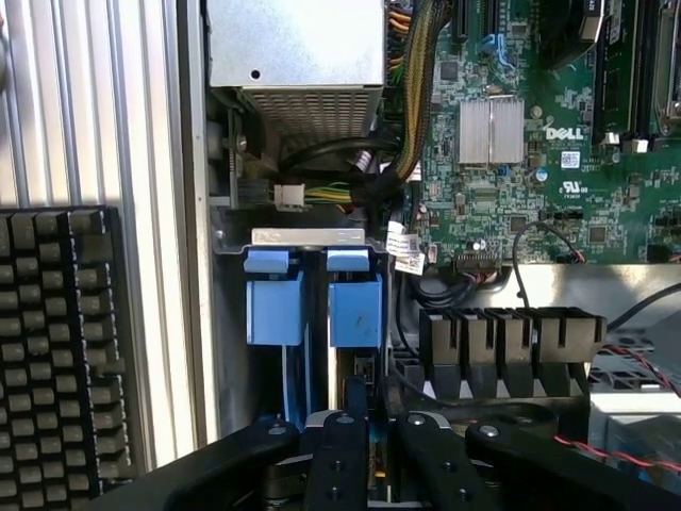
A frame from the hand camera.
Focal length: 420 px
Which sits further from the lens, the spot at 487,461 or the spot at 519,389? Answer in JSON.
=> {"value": "spot at 519,389"}
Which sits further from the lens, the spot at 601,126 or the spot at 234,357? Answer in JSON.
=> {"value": "spot at 601,126"}
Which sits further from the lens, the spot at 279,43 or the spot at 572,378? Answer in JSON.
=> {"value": "spot at 572,378"}
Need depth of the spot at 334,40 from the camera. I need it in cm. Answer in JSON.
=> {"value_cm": 14.8}
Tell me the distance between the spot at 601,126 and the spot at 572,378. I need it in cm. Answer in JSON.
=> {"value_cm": 17.5}
